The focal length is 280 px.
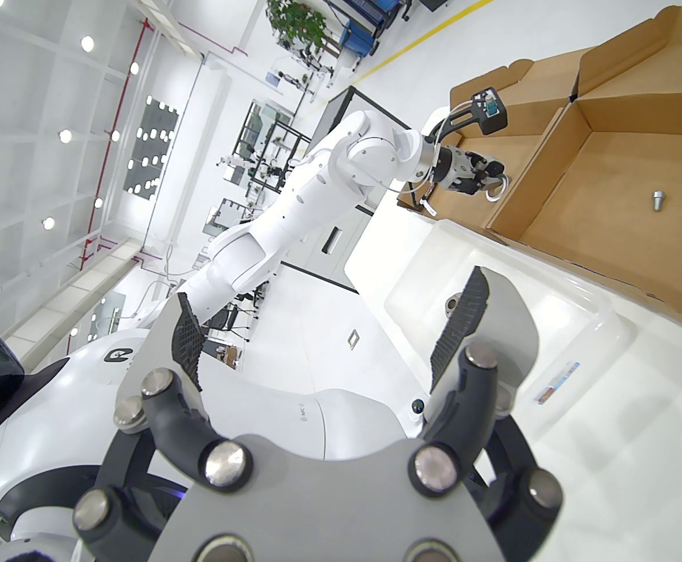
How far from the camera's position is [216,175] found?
17.549ft

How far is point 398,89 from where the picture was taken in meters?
3.084

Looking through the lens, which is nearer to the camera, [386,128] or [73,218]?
[386,128]

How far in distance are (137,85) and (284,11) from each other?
3.456 meters

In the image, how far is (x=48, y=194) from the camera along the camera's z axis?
401.5 centimetres

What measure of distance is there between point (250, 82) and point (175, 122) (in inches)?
63.24

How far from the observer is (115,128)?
4.849 metres

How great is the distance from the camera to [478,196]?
56.1 cm

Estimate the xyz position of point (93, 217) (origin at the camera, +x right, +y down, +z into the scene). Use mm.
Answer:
(-5017, -1276, 5228)

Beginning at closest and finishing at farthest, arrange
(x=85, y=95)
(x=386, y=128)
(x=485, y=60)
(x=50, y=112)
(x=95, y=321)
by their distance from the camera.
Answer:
(x=386, y=128) → (x=485, y=60) → (x=50, y=112) → (x=85, y=95) → (x=95, y=321)

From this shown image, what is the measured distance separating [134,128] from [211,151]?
56.78 inches

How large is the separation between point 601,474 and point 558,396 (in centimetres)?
8.4

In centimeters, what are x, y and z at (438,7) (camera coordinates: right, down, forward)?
(107.4, -304.2, 288.2)

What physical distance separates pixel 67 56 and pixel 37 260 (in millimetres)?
3225

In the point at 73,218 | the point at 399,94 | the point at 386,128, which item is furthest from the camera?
the point at 73,218

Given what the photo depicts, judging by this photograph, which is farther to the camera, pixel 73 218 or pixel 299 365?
pixel 73 218

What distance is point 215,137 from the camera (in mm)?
5106

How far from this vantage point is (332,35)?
3.407m

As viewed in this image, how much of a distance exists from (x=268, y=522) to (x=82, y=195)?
6816 millimetres

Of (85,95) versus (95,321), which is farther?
(95,321)

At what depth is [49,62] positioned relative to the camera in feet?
10.428

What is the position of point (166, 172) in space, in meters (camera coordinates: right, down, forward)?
(-3.462, -2.117, 5.209)

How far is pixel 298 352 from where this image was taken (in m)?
3.179
